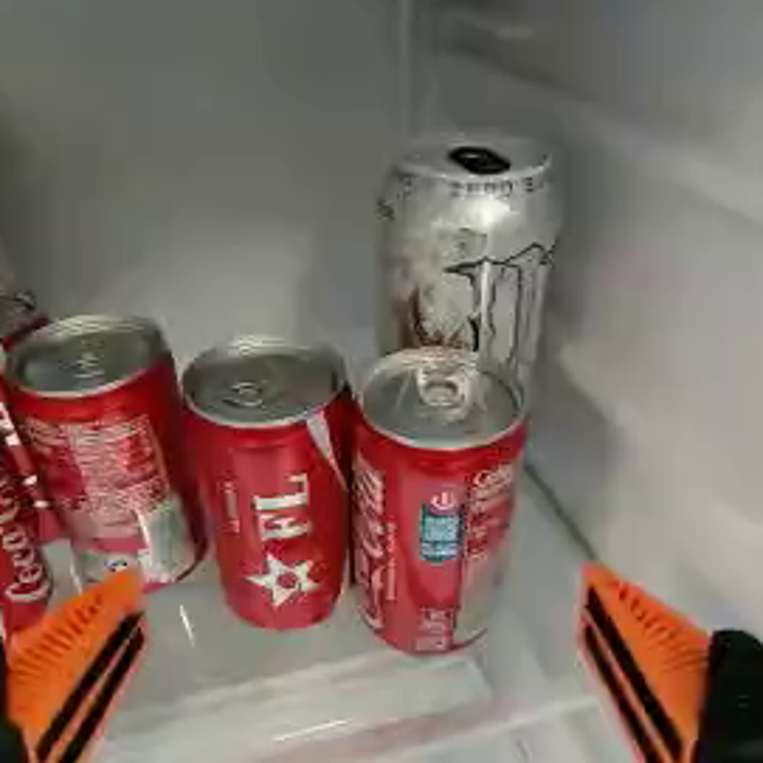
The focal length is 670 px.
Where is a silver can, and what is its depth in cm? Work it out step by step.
Location: (468, 263)
Opposite edges: (381, 238), (550, 266)
Apparent size = √((550 - 381)² + (266 - 238)²) = 171 px
Physical size ≈ 6.0 cm
Distance = focal length × physical size / apparent size = 670 × 6.0 / 171 = 23.5 cm
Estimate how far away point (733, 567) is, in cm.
21.1
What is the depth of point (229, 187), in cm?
37.4
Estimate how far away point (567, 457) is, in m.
0.293
